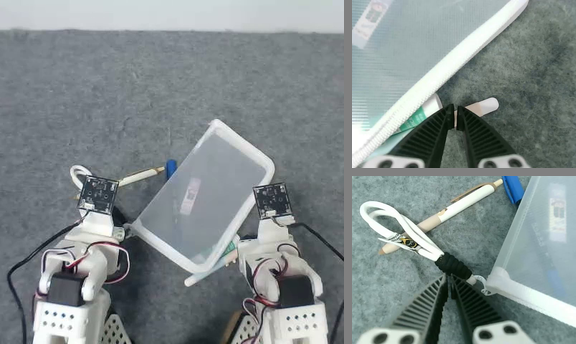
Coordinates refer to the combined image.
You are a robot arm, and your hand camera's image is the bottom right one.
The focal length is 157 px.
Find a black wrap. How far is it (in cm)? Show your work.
Pixel: (454, 266)
Edge pixels: (439, 258), (469, 278)
Size in pixels = sqrt((469 - 439)^2 + (278 - 258)^2) = 36 px
True size ≈ 3.5 cm
Depth = focal length * true size / size in pixels = 157 * 3.5 / 36 = 15.3 cm
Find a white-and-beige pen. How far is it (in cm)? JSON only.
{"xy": [447, 209], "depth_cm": 18.7}
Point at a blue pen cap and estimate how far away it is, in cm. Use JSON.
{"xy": [513, 188], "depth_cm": 18.7}
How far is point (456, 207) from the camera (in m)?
0.187
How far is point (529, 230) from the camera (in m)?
0.149
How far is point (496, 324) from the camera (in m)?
0.077
